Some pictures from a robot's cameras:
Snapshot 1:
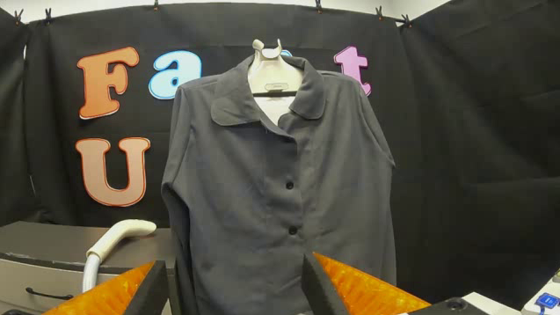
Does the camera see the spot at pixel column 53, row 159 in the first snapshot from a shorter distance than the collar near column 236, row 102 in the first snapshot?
no
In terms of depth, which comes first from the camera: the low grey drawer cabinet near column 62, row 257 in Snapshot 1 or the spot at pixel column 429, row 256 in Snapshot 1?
The low grey drawer cabinet near column 62, row 257 in Snapshot 1, by the look of it.
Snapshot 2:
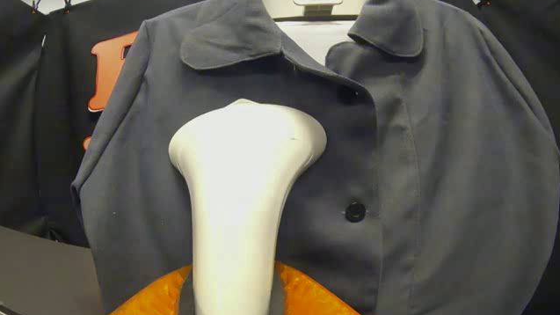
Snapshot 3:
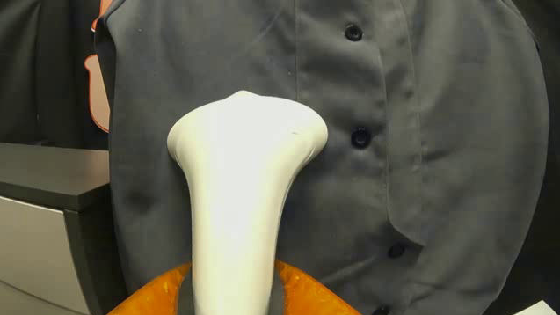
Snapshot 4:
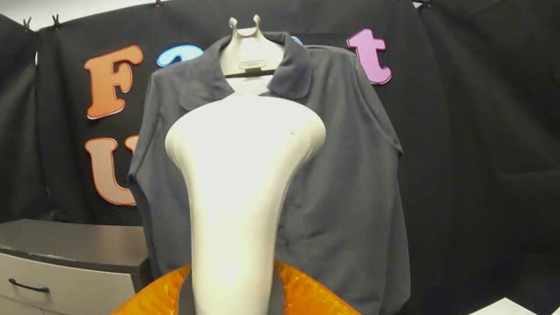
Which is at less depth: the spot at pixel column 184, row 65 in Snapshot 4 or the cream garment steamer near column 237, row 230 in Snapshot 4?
the cream garment steamer near column 237, row 230 in Snapshot 4
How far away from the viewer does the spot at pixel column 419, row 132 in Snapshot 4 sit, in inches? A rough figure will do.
That's 45 in.
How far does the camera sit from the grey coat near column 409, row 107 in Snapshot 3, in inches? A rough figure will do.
Around 9 in.
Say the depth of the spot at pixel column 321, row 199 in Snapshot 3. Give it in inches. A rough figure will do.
The spot at pixel column 321, row 199 in Snapshot 3 sits about 9 in away.
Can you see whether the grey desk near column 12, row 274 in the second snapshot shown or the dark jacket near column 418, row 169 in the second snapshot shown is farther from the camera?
It's the grey desk.
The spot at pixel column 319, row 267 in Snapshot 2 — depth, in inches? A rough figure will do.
I'd say 8 in.
